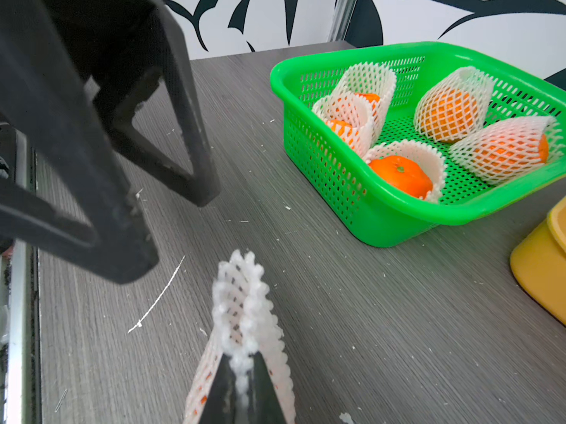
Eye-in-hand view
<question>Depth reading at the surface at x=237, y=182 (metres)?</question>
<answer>0.323</answer>
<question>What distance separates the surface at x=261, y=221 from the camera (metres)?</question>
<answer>0.292</answer>
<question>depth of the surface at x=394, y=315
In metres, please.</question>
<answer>0.254</answer>
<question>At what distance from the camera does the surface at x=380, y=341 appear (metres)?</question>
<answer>0.236</answer>
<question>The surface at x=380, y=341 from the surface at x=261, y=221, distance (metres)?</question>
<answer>0.153</answer>
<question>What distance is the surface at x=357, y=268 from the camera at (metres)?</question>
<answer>0.278</answer>
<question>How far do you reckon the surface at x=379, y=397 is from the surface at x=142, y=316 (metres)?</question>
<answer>0.197</answer>
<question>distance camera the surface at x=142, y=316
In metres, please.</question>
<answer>0.205</answer>
